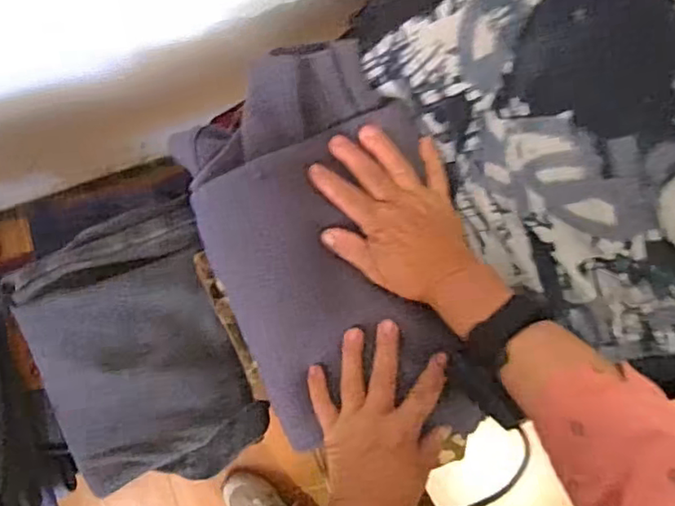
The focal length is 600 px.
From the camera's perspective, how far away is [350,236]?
0.530 metres

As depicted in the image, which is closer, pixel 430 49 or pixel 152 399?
pixel 430 49

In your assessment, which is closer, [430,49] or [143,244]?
[430,49]

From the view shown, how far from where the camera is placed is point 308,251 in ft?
1.757

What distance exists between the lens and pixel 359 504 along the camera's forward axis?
1.560 feet

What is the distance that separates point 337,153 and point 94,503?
1.027m

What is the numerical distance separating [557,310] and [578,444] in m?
0.163

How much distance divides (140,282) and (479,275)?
1.013ft

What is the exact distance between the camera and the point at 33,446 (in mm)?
573

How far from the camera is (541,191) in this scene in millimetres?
491

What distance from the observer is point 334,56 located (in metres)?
0.522

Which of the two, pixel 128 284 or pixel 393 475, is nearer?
pixel 393 475

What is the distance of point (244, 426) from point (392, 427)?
0.167 meters

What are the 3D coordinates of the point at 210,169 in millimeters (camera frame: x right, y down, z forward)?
(-115, -76, 523)

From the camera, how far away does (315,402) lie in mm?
538

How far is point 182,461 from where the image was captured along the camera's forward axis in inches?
23.02

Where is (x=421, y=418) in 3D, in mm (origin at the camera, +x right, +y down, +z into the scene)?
(68, 137, 516)

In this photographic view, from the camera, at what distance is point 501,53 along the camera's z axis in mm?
490

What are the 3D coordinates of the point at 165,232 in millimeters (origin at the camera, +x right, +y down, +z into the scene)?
(-167, -20, 562)

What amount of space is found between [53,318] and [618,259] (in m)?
0.486

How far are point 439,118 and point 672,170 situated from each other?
17.9 cm
